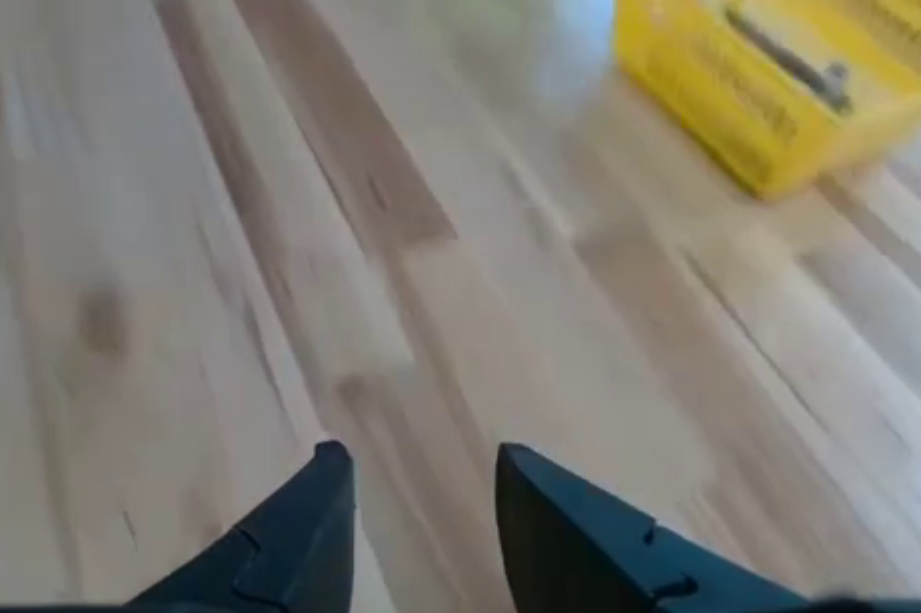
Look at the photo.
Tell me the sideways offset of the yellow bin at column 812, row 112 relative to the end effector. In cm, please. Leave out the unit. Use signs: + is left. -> -16.7
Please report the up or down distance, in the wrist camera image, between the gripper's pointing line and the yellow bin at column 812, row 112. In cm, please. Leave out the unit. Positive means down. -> -5.9
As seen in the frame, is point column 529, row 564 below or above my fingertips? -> below
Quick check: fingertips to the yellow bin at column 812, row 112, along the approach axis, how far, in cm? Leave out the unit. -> 18.4
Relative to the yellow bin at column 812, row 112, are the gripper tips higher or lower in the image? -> lower
